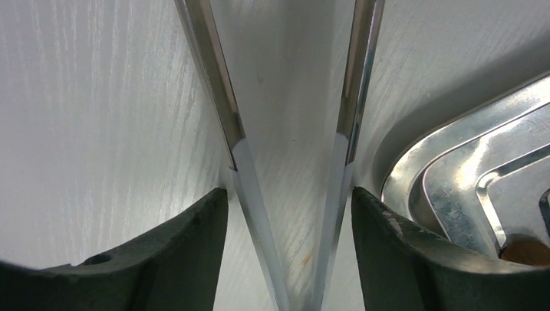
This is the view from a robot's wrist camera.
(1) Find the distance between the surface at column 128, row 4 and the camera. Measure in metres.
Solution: Estimated at 0.108 m.
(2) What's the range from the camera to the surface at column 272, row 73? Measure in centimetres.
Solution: I'd say 11.9 cm.
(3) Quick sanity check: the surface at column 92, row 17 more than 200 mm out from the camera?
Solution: No.
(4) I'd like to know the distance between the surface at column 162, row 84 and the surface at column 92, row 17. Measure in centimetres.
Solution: I get 3.0 cm.
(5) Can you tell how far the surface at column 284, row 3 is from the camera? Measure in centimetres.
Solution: Its depth is about 10.6 cm.
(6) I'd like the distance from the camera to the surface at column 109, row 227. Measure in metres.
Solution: It's 0.165 m away.
